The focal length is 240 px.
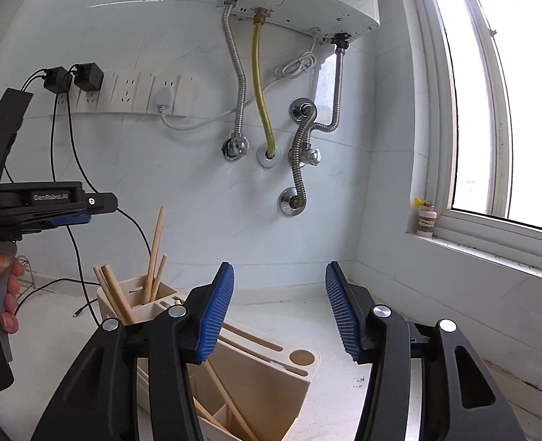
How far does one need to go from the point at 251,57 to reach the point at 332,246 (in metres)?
0.484

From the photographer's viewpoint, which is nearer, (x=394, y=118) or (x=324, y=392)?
(x=324, y=392)

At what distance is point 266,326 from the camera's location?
450mm

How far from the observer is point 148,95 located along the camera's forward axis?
367 mm

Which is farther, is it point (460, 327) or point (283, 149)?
point (283, 149)

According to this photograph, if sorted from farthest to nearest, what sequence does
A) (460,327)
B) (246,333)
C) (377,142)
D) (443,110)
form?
(377,142)
(443,110)
(460,327)
(246,333)

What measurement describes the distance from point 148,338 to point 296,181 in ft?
1.301

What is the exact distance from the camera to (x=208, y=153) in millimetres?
445

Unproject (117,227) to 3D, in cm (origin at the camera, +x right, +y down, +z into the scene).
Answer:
(-31.8, 1.7, 41.0)

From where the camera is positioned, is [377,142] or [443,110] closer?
[443,110]

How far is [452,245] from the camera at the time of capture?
370 mm

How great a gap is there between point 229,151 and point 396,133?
401 millimetres

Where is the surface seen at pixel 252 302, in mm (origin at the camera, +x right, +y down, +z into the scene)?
(-44, 196, 533)

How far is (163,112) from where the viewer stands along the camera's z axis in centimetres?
37.8

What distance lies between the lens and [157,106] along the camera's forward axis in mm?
373

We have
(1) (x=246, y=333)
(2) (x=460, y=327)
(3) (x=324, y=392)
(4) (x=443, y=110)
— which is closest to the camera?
(1) (x=246, y=333)

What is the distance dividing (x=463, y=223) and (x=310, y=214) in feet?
1.196

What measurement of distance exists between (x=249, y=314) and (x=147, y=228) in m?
0.281

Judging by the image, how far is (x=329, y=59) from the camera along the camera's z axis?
1.571ft

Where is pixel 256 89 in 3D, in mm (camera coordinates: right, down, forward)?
(-30, -251, 400)

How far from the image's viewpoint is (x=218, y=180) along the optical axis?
0.464 meters

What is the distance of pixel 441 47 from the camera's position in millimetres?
363

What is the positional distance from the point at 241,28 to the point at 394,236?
60.4 cm
